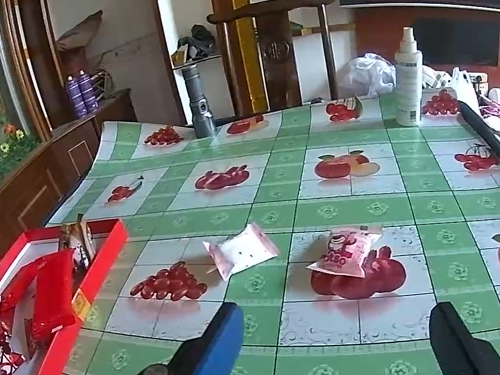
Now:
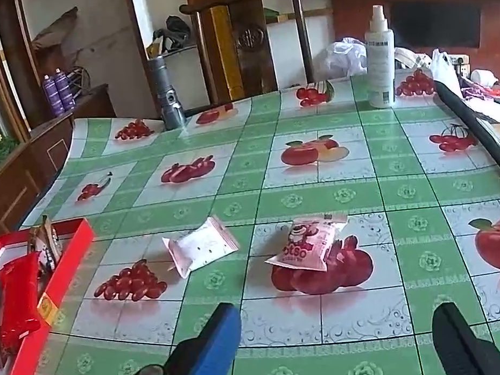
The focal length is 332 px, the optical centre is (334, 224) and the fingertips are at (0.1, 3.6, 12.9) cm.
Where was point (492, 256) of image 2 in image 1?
out of view
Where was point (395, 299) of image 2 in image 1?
[427, 305]
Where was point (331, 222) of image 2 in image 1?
[367, 233]
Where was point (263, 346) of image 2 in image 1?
[304, 345]
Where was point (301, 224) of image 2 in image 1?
[339, 233]
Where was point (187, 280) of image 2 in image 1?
[228, 282]
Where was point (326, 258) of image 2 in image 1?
[363, 266]
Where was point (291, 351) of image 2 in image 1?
[331, 350]
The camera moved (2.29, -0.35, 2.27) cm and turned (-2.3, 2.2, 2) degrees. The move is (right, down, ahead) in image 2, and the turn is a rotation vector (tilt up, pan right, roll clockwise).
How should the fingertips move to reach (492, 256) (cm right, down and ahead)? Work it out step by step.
Same point in image 1: out of view, so can't triangulate
Estimated depth ≈ 27.2 cm
Right of the camera ≈ 14.1 cm
Down from the camera ≈ 2.9 cm
From the fingertips = (right, down, depth) - fingertips = (14.1, 2.9, 27.2) - (0.1, 3.6, 12.9) = (14.0, -0.7, 14.3) cm
Would closing now pinch that exact spot? no
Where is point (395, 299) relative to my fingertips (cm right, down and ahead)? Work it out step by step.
Same point in image 1: (427, 305)
Lens distortion: too large to triangulate
Estimated depth ≈ 25.3 cm
Right of the camera ≈ 4.8 cm
Down from the camera ≈ 5.9 cm
From the fingertips = (right, down, depth) - fingertips = (4.8, 5.9, 25.3) - (0.1, 3.6, 12.9) = (4.7, 2.3, 12.4) cm
Would closing now pinch that exact spot? no
